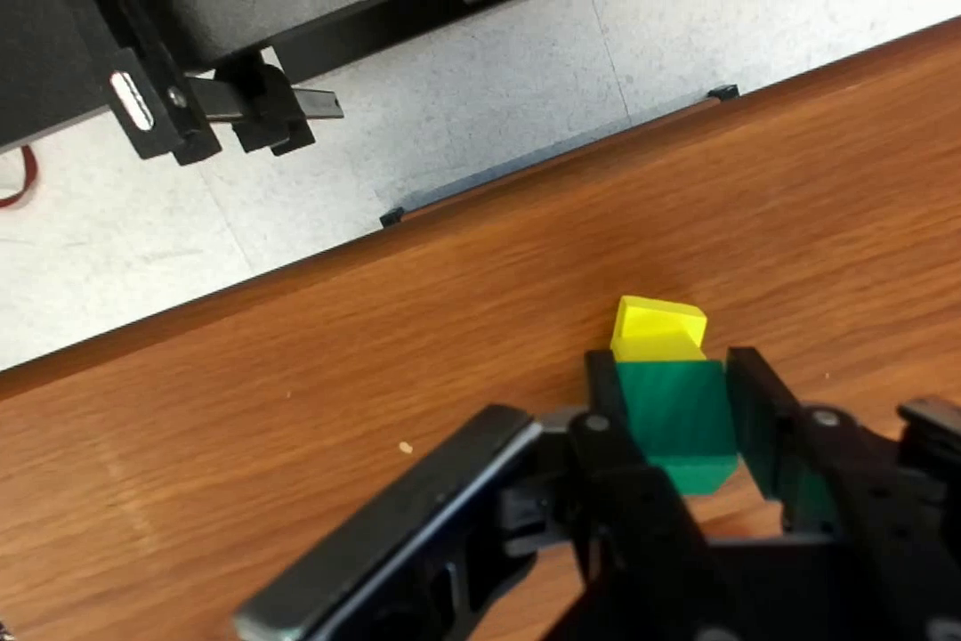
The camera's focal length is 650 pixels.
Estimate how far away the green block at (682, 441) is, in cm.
17.3
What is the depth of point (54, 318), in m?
0.965
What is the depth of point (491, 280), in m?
0.236
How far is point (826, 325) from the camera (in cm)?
24.5
